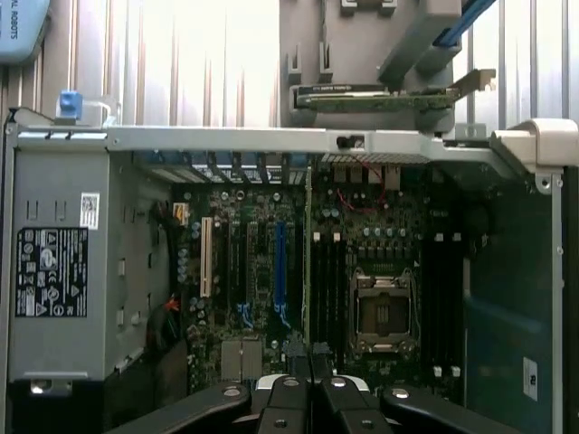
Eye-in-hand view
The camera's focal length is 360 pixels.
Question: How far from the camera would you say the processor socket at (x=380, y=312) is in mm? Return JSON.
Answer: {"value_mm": 398}

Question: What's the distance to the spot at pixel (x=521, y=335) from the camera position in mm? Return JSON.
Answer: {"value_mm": 304}

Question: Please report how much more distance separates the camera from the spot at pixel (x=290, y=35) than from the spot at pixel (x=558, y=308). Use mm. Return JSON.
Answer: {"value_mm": 164}

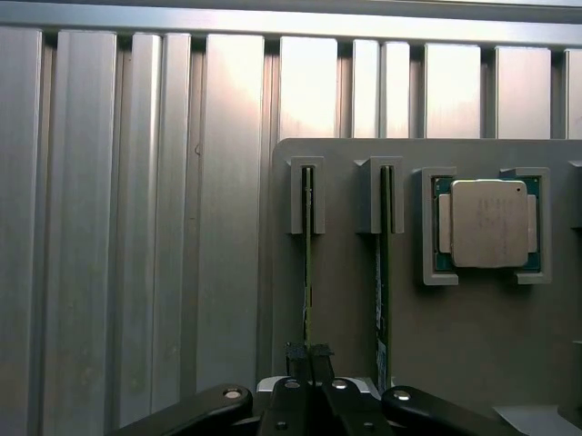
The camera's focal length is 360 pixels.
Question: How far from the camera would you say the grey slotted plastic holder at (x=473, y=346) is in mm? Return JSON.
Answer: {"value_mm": 186}

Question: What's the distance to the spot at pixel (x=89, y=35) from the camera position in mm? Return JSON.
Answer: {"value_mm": 191}

